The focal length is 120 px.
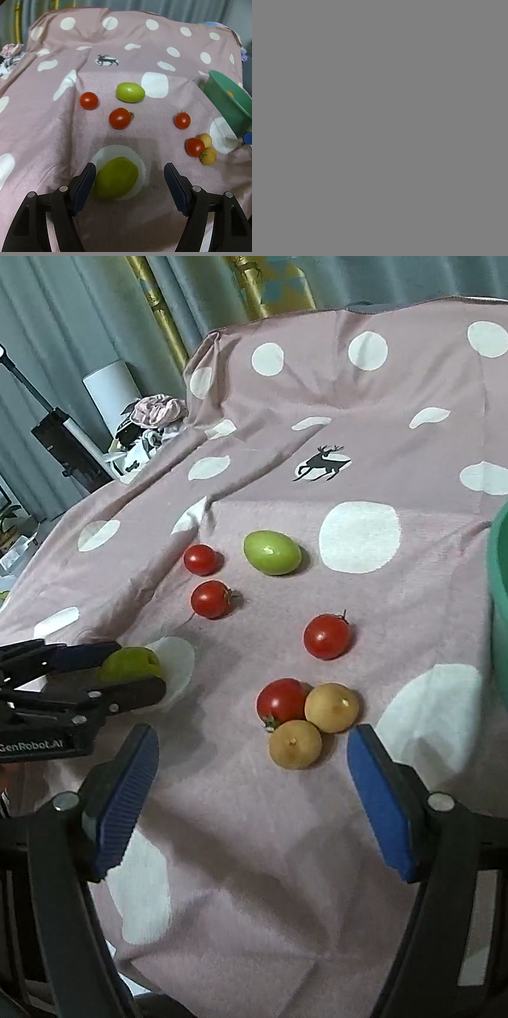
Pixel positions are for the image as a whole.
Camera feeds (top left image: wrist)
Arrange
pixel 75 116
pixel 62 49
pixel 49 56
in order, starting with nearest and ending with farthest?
pixel 75 116
pixel 49 56
pixel 62 49

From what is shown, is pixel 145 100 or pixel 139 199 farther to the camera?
pixel 145 100

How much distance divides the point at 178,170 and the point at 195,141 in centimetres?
4.7

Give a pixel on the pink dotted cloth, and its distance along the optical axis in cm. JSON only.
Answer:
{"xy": [33, 126], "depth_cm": 15.2}

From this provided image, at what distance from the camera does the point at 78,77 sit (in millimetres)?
200

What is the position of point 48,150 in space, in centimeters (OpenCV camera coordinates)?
(-8.0, 2.4, 10.4)

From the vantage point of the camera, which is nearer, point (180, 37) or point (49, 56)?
point (49, 56)

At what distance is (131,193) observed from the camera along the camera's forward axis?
0.12 metres

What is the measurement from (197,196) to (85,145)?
13.3 centimetres

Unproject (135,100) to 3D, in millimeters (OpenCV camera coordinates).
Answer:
(16, -44, 204)

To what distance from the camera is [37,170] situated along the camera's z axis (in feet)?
0.30

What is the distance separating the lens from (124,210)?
0.10 meters

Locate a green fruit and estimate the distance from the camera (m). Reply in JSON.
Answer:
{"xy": [116, 178], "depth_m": 0.101}

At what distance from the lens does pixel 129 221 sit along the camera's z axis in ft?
0.32

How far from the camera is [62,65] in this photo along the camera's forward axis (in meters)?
0.28

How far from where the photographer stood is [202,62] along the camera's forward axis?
18.64 inches

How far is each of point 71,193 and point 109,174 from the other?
4.2 centimetres

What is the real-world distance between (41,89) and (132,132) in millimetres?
215

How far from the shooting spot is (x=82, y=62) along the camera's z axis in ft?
0.91
